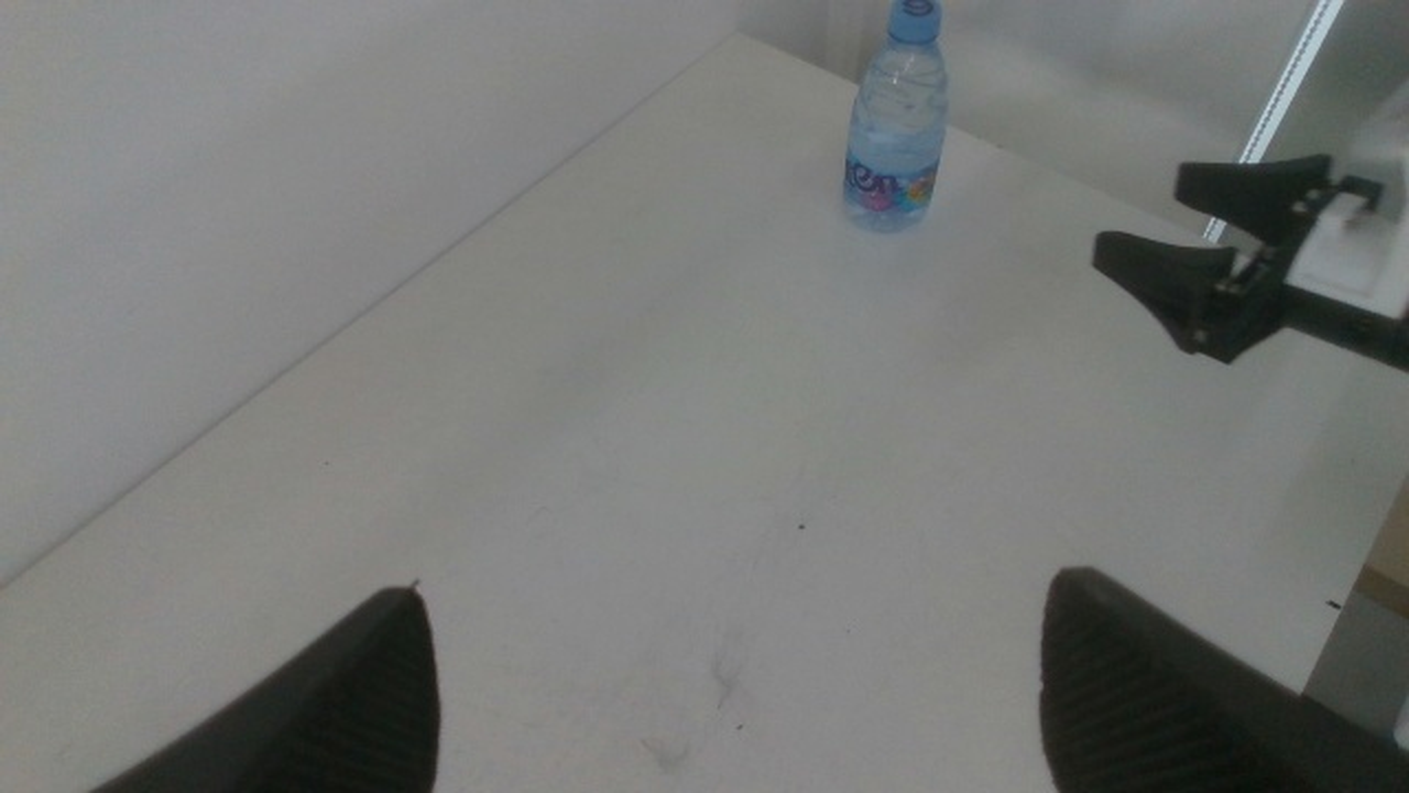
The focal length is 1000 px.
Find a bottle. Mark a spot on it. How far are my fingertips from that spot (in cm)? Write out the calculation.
Where the fingertips would meet: at (737, 656), depth ≈ 11.9 cm
Bottle: at (903, 98), depth ≈ 63.4 cm
Forward = object depth − fingertip depth = 63.4 − 11.9 = 51.5 cm
Right of the fingertips ≈ 12.3 cm
Down from the fingertips ≈ -22.0 cm
Straight-line distance = √(forward² + right² + down²) = √(51.5² + 12.3² + (-22.0)²) = 57.3 cm
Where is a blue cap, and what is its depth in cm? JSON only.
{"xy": [916, 34], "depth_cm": 60.3}
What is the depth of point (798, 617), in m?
0.564
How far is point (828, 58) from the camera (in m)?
1.039
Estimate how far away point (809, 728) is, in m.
0.527
